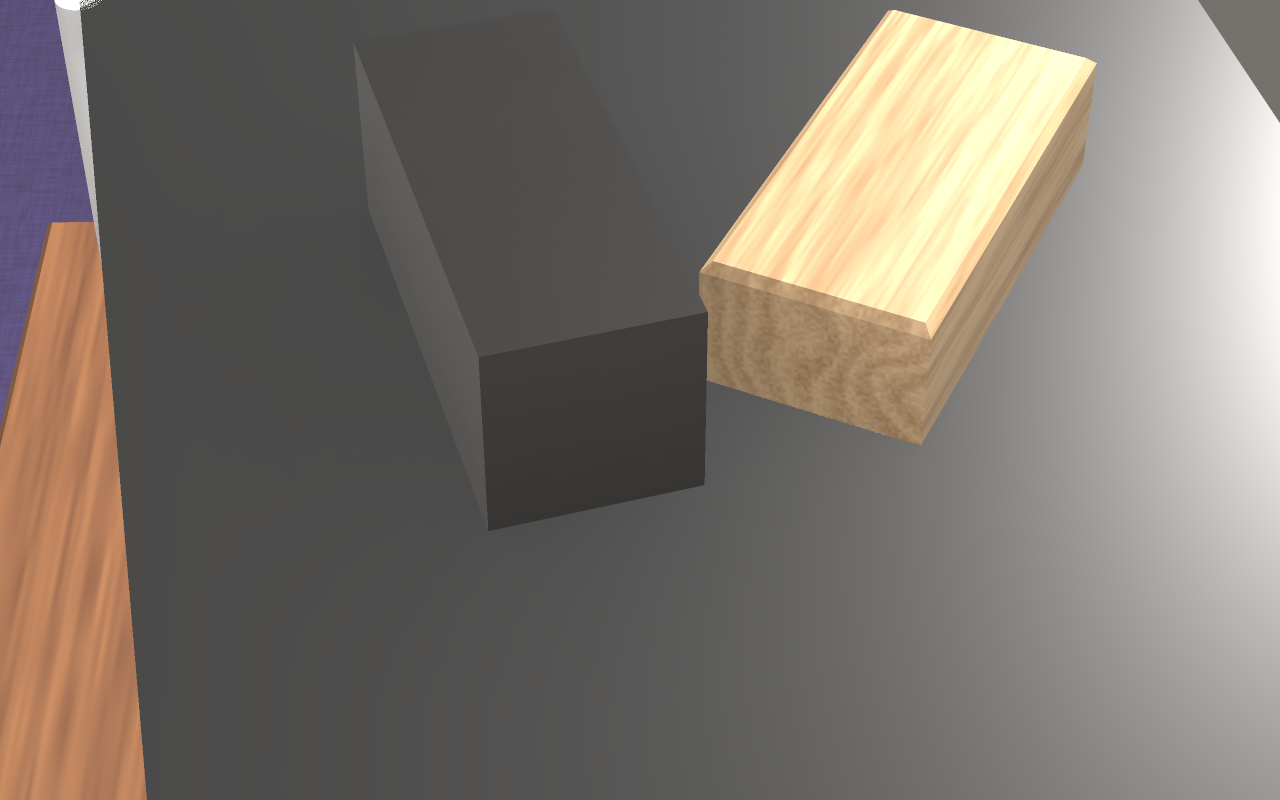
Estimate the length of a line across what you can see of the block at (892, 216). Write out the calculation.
Real size ≈ 4.0 cm
Edges: (784, 154), (1012, 285)
Apparent size = √((1012 − 784)² + (285 − 154)²) = 263 px
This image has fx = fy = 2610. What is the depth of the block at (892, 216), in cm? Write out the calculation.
Depth = focal length × real size / apparent size = 2610 × 4.0 / 263 = 39.7 cm
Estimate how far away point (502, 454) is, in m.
0.35
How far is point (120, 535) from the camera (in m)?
0.76
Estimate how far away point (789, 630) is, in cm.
34.5
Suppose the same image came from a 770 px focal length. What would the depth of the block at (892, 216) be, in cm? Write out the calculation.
Depth = focal length × real size / apparent size = 770 × 4.0 / 263 = 11.7 cm
